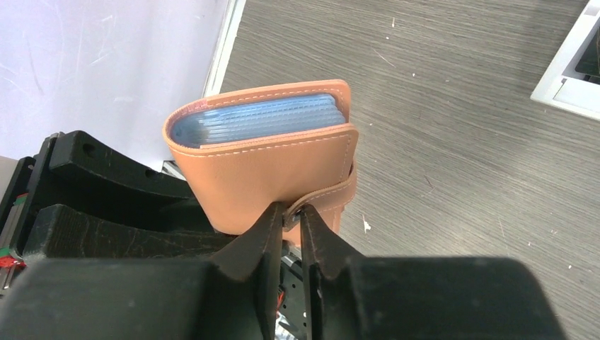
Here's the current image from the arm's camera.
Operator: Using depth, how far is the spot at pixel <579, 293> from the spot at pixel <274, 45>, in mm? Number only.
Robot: 448
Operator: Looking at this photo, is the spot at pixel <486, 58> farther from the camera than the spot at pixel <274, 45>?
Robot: No.
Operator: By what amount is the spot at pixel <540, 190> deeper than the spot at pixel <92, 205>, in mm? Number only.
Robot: 142
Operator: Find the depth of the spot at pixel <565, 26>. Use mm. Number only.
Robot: 271
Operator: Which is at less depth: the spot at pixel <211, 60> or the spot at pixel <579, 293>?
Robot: spot at pixel <579, 293>
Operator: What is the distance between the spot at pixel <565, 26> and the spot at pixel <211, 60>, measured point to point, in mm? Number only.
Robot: 514
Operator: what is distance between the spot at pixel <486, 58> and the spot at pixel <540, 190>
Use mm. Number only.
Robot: 140
